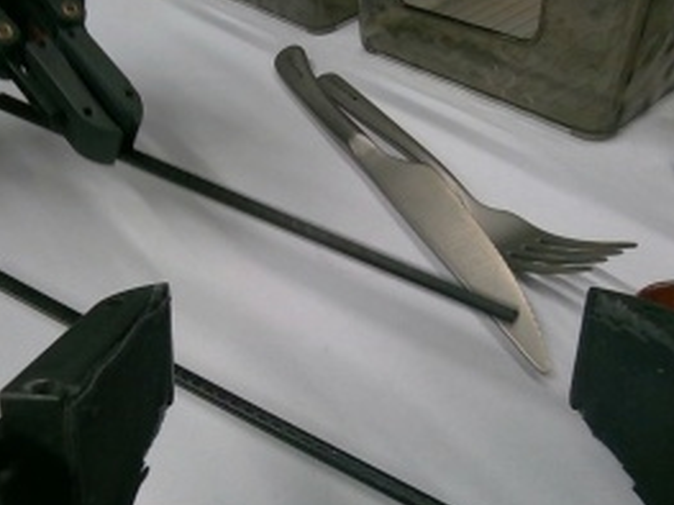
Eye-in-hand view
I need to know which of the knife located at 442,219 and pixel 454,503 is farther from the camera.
The knife located at 442,219
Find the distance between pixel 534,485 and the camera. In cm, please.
Approx. 13.5 cm
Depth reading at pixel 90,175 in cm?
Approx. 26.1 cm
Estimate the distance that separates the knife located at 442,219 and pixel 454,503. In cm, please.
Approx. 9.9 cm
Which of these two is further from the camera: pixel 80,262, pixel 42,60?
Pixel 80,262
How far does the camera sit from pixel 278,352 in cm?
Approx. 17.3 cm
